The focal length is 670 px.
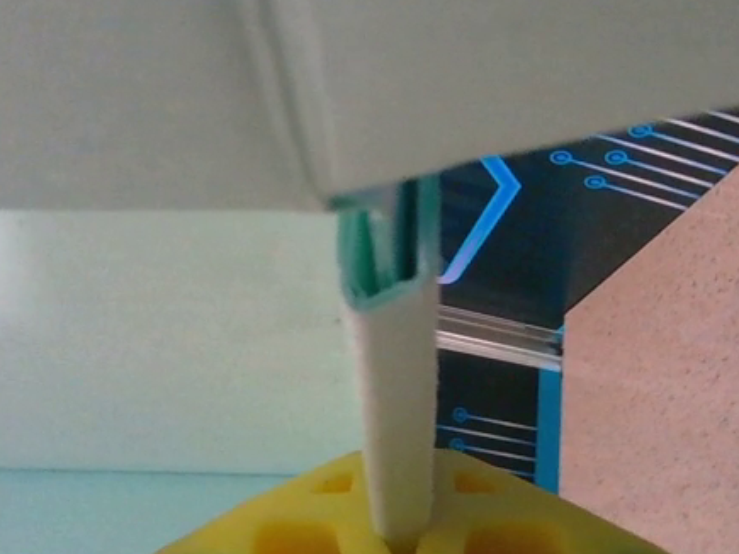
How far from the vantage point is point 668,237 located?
578 mm

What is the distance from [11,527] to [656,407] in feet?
1.68

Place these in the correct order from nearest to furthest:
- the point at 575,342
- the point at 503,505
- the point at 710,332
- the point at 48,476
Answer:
the point at 503,505
the point at 48,476
the point at 710,332
the point at 575,342

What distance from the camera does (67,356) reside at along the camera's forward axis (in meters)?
0.11

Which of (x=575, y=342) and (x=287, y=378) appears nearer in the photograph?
(x=287, y=378)

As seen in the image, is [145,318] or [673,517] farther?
[673,517]

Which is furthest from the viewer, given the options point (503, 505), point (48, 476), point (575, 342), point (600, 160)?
point (575, 342)

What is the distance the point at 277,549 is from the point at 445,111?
0.175 feet

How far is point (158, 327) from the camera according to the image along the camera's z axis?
0.357 ft

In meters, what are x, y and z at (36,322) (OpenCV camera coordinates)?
(-0.054, 0.007, 0.110)

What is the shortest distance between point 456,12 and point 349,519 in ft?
0.18

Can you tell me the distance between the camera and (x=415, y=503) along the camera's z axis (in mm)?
65

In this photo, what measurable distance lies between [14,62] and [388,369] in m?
0.03

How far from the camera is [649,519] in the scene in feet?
1.70

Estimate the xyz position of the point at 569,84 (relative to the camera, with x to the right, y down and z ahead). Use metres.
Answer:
(0.012, -0.012, 0.039)

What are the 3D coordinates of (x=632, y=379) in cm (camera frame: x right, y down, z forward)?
(23.6, 9.2, 58.9)

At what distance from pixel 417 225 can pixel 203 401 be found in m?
0.08

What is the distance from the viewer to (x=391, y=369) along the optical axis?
5.1 centimetres

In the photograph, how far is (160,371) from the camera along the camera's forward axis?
0.12 metres

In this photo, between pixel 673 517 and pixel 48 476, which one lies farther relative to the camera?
pixel 673 517

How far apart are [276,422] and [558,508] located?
0.06m

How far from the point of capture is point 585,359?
70.0 cm

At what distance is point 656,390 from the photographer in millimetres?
548
